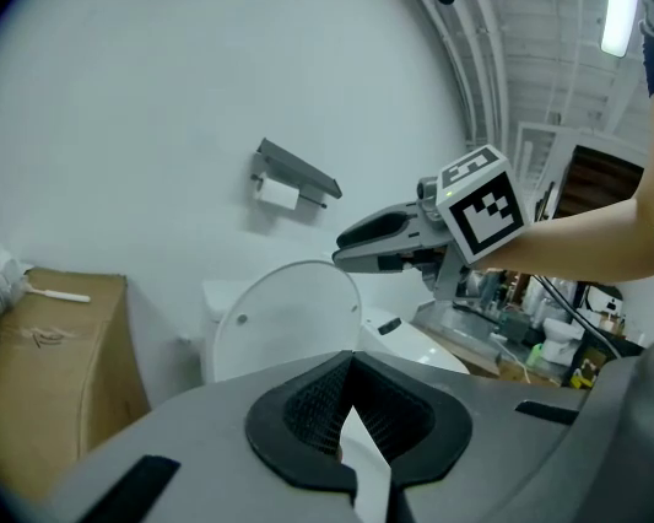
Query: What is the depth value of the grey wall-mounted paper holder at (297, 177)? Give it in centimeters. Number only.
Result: 48.7
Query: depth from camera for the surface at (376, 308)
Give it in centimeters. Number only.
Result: 104.5
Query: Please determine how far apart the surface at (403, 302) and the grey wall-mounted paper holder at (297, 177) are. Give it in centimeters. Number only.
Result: 140.4
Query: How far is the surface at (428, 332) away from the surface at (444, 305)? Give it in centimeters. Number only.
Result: 127.7
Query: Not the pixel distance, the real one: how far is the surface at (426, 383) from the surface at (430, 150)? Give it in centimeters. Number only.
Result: 150.9
